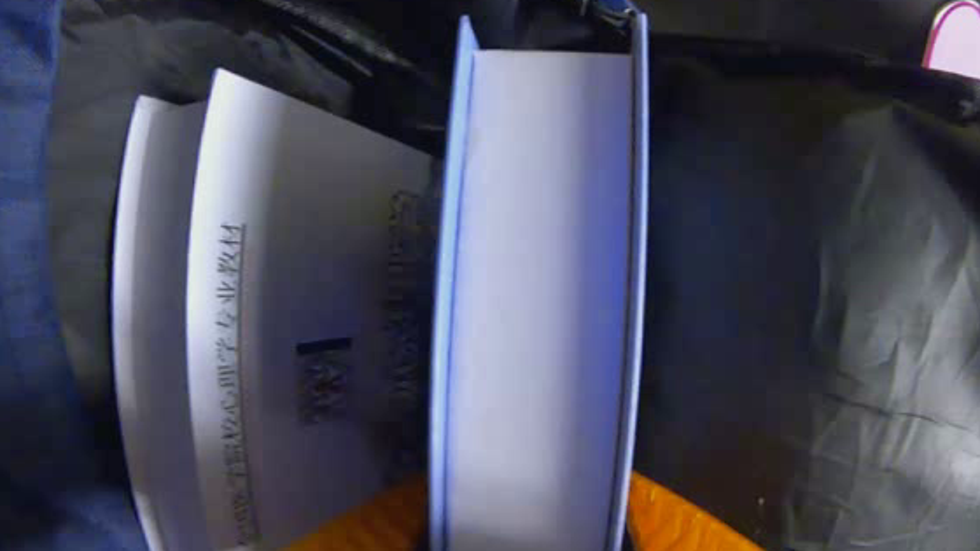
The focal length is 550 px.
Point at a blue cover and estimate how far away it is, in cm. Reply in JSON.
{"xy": [534, 308], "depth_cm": 8.9}
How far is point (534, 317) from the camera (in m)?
0.088
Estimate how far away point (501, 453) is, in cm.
8.7
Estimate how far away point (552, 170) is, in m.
0.090
